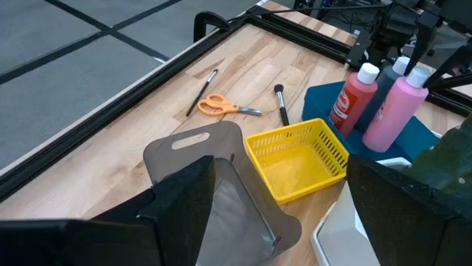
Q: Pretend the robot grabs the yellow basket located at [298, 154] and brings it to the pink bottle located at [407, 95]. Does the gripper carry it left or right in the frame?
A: Right
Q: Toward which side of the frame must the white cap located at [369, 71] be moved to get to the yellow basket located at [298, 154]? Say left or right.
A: Left
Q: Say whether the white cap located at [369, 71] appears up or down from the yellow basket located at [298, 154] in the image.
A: Up
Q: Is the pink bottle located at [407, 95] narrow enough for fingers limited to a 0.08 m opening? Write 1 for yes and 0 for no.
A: 1
